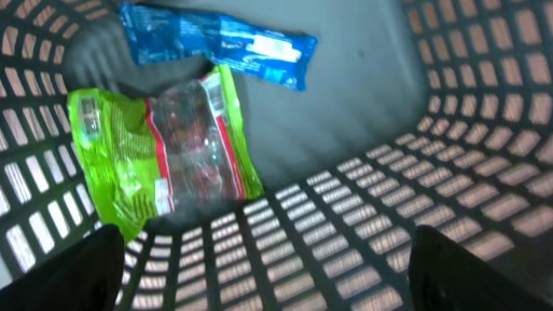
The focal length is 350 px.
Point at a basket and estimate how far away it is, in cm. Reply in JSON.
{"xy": [439, 134], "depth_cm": 35.5}
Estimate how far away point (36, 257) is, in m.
0.21
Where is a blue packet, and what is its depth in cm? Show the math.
Pixel: (173, 34)
Edges: (126, 30), (310, 60)
Size in the image = sqrt((310 - 126)^2 + (60 - 30)^2) = 186 px
Physical size: about 18.1 cm
Depth = focal length * physical size / size in the image = 350 * 18.1 / 186 = 34.1 cm
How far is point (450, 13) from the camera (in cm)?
33.0
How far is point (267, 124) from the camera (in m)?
0.38
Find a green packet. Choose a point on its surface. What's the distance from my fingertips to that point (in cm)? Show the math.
Where the fingertips would meet: at (258, 245), depth: about 9.5 cm
Green packet: at (161, 146), depth: about 32.3 cm
Ahead = object depth - fingertip depth = 32.3 - 9.5 = 22.8 cm
Right of the fingertips: about -9.2 cm
Down from the fingertips: about -1.1 cm
Distance = sqrt(ahead^2 + right^2 + down^2) = sqrt(22.8^2 + (-9.2)^2 + (-1.1)^2) = 24.6 cm
